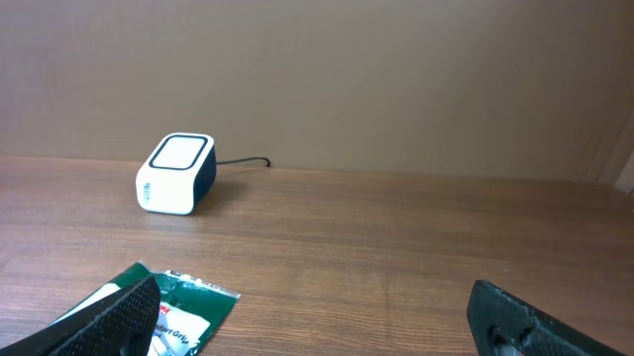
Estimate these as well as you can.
What depth does the camera see the spot at x=264, y=82 at? Round it.
0.57 m
delta depth the spot at x=495, y=16 vs the spot at x=29, y=228? Round it.
0.08 m
Which one is less deep in the scene, the spot at x=171, y=221 or the spot at x=389, y=197?
the spot at x=171, y=221
What's the distance from my viewpoint to the spot at x=468, y=42? Round it.
0.53 m
Give me the depth of the spot at x=400, y=115. Round it.
0.59 m
How far off is the spot at x=495, y=16 from the spot at x=264, y=82? Round it.
0.39 m
What's the 3D distance the spot at x=468, y=42 to the spot at x=389, y=197? Round it.
0.29 m
